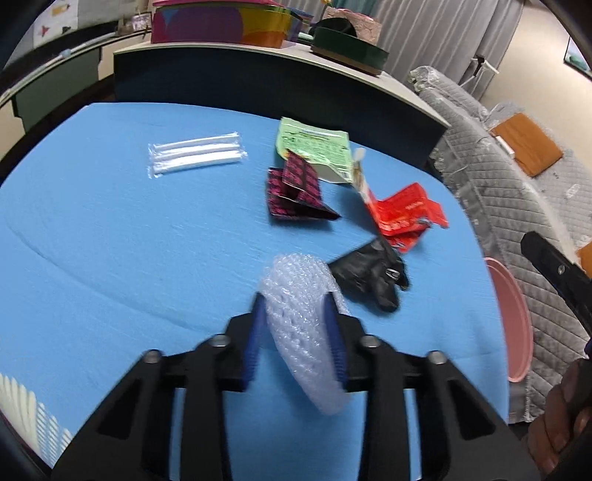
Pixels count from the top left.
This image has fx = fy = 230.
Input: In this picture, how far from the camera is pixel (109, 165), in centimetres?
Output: 17.1
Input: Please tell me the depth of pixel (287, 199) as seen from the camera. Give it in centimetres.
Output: 18.5
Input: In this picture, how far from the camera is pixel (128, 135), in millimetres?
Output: 204
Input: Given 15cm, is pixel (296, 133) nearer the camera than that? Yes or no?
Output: no
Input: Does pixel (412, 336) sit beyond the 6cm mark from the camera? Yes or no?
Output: yes
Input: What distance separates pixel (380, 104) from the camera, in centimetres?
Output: 26.4
